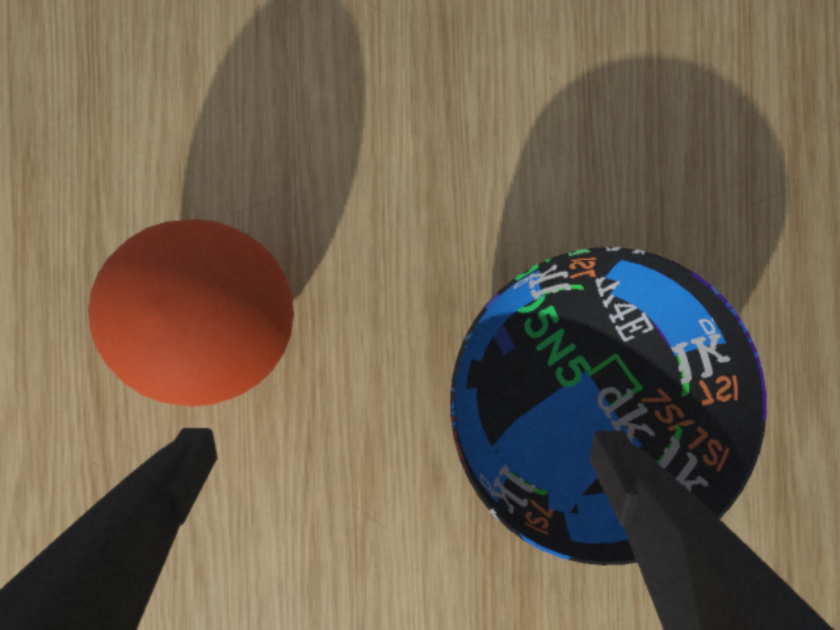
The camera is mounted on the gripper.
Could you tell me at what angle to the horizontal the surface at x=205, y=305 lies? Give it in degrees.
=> about 23°
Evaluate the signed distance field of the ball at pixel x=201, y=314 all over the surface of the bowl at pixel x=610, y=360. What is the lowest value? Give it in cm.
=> about 5.1 cm
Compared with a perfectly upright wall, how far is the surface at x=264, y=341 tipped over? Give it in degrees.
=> about 26°
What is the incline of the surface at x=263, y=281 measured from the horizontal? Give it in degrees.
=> about 63°
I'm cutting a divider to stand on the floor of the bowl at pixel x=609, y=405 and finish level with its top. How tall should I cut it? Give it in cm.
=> about 3.7 cm
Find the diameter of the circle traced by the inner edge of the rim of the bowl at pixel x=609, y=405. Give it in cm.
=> about 9.0 cm
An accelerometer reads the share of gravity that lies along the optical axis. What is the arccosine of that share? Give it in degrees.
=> about 1°
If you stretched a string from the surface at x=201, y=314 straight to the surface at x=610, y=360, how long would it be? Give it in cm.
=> about 13.7 cm
